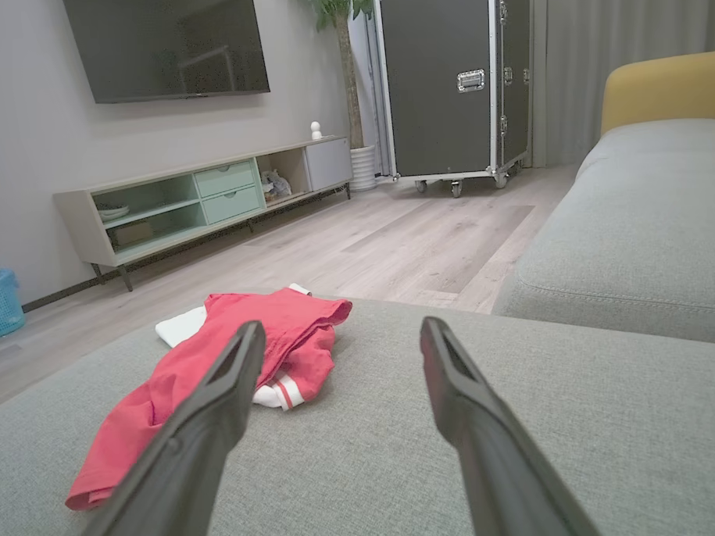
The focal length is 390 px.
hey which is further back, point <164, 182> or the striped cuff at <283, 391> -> point <164, 182>
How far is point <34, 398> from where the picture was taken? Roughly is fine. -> around 0.4 meters
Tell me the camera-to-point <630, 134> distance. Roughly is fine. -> around 1.8 meters
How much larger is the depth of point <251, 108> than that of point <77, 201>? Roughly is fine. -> around 1.0 meters
